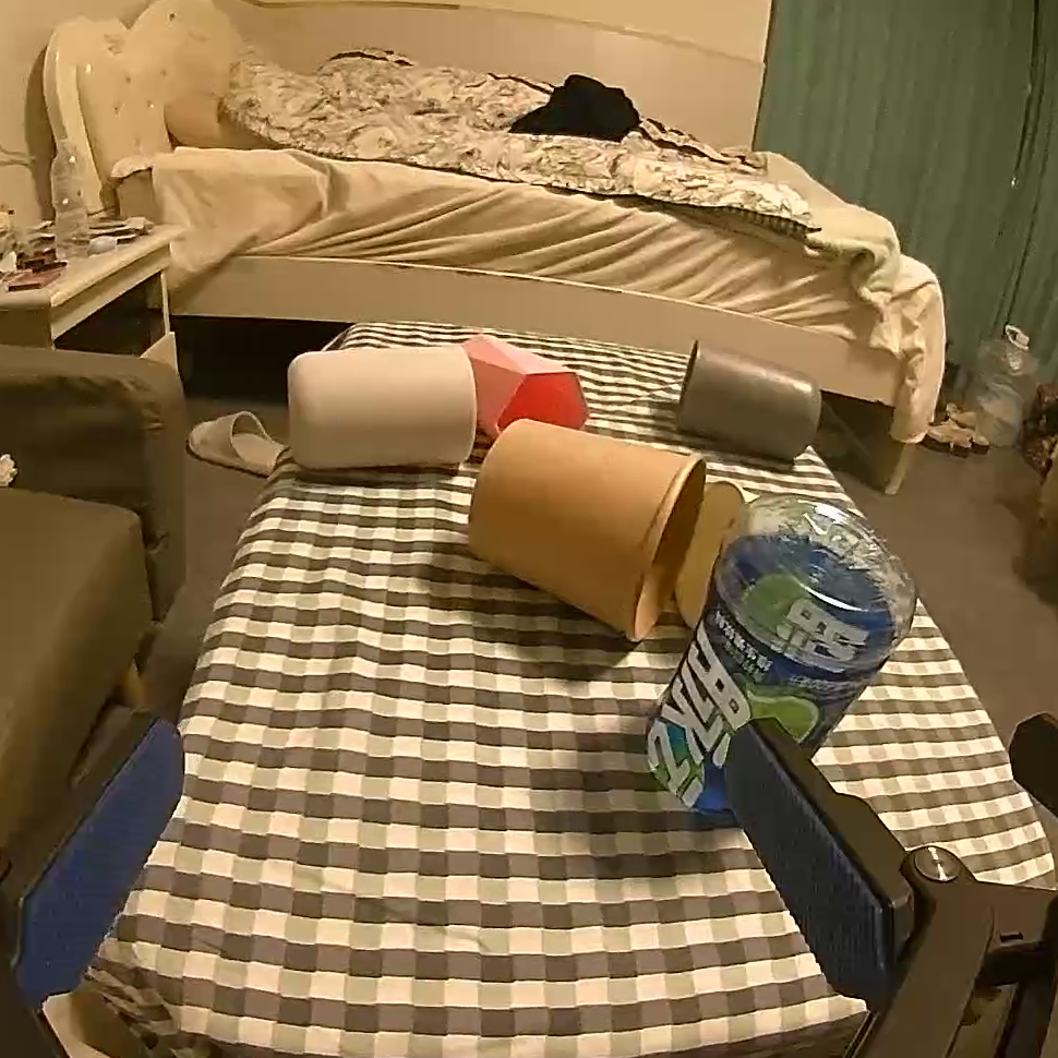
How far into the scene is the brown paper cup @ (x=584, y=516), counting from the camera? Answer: 0.271 meters
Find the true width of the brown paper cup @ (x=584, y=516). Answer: 0.071 meters
